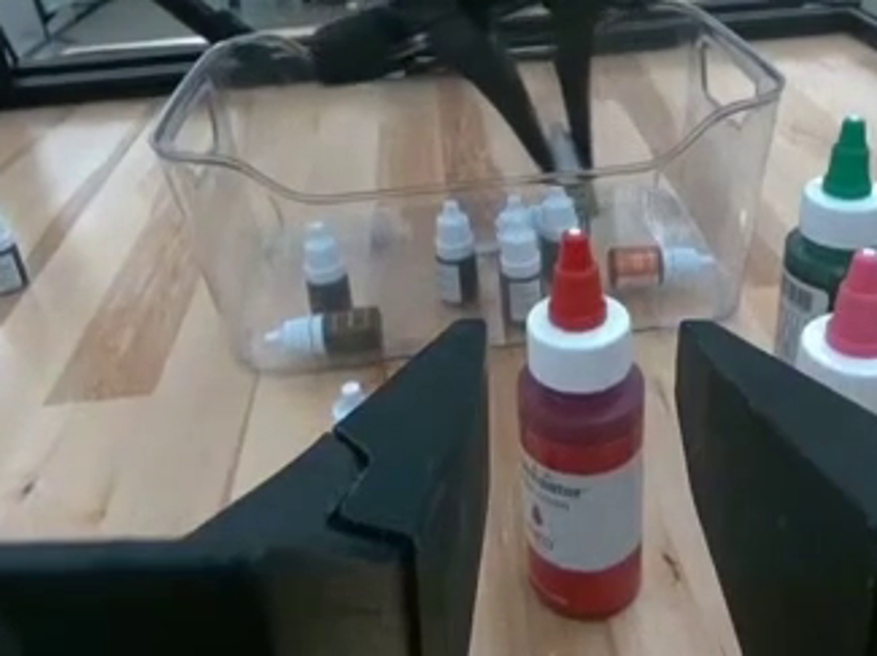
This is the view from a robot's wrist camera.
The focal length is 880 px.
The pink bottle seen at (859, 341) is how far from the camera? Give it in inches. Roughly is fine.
8 in.

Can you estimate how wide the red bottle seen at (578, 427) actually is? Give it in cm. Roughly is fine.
3 cm.

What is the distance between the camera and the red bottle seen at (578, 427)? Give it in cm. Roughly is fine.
22 cm.

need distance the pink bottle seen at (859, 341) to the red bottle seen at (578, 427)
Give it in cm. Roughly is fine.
7 cm.

